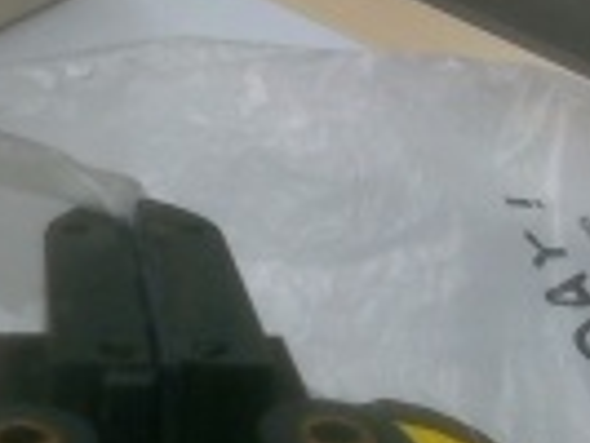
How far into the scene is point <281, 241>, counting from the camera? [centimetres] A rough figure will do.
35 cm.
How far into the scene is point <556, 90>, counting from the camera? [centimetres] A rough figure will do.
36 cm.
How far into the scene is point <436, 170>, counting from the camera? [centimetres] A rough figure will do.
37 cm.
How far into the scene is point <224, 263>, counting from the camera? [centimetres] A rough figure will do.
10 cm.
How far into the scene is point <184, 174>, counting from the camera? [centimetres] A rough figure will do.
36 cm.
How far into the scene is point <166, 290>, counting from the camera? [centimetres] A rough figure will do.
9 cm.
